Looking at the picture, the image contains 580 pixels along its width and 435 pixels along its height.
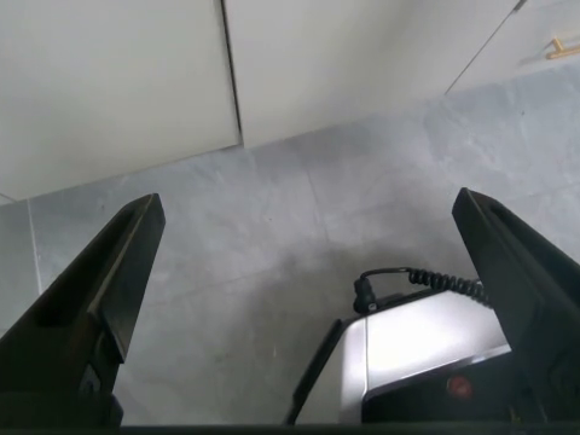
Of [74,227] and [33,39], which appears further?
[74,227]

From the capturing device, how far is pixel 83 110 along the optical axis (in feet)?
1.540

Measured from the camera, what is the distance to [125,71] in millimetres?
430

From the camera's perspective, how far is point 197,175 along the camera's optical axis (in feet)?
2.534

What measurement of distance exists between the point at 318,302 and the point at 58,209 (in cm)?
52.5

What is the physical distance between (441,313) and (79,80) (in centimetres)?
51.1

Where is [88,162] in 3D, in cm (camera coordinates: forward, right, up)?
(58.8, -30.8, 8.4)

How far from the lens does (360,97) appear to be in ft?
2.154

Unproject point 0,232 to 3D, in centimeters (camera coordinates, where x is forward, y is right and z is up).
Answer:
(62.8, -48.0, -2.5)

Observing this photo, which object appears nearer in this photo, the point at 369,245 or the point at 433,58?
the point at 433,58

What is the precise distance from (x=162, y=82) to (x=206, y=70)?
0.177 ft

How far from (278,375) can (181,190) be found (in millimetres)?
394

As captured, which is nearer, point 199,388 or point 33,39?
point 33,39

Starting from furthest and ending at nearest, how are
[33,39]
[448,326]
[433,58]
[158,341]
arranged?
[158,341]
[433,58]
[448,326]
[33,39]

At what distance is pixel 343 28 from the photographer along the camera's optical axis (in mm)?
474

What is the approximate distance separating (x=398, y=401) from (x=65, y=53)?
1.777 ft

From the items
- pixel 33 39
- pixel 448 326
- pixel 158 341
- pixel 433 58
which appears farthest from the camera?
pixel 158 341

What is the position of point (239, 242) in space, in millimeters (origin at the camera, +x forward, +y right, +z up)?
(755, -99, -48)

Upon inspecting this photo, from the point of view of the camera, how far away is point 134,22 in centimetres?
36.8

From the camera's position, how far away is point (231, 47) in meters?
0.445

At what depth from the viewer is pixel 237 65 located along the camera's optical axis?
1.574 ft

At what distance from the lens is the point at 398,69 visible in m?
0.608

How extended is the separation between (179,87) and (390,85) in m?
0.347
